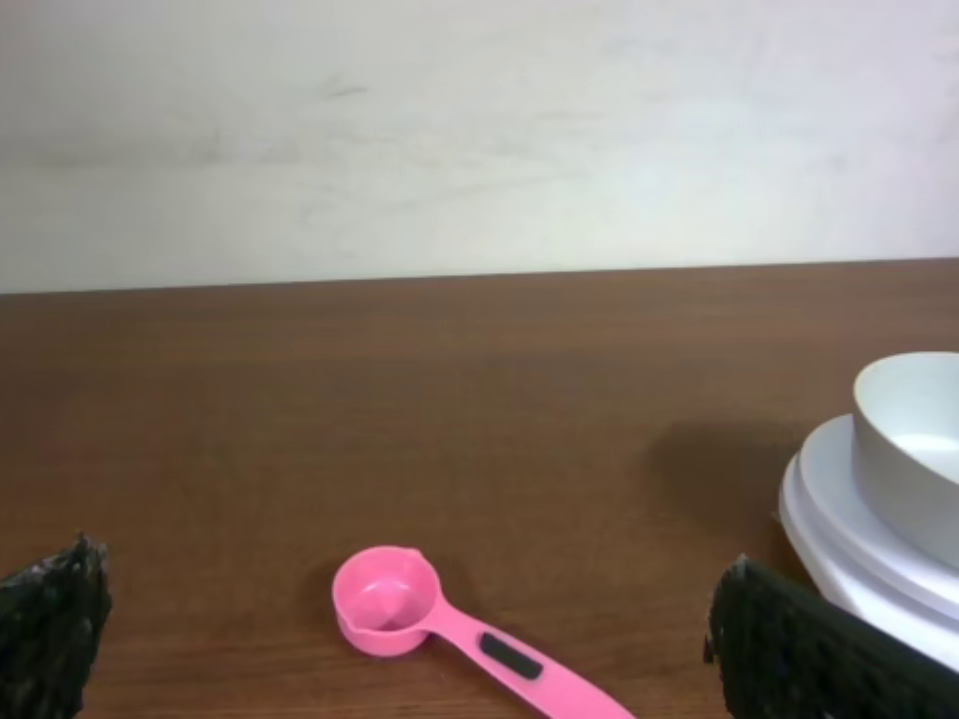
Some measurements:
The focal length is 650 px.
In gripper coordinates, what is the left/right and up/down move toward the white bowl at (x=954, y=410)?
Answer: Right by 26.0 cm, down by 8.7 cm
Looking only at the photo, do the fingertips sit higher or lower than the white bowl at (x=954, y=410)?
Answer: Lower
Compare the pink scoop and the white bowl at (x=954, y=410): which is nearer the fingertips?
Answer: The pink scoop
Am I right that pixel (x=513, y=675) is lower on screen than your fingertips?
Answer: Yes
